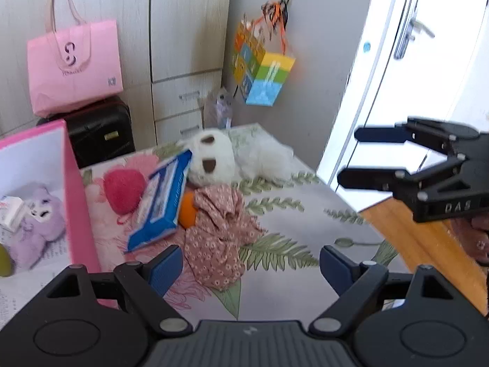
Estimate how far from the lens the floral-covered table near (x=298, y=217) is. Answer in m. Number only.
0.351
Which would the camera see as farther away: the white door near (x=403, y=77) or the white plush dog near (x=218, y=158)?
white door
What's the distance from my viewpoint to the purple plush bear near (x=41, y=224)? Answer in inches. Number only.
9.2
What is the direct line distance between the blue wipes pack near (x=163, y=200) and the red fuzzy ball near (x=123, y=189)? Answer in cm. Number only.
7.0
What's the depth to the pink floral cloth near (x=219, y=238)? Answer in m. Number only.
0.271
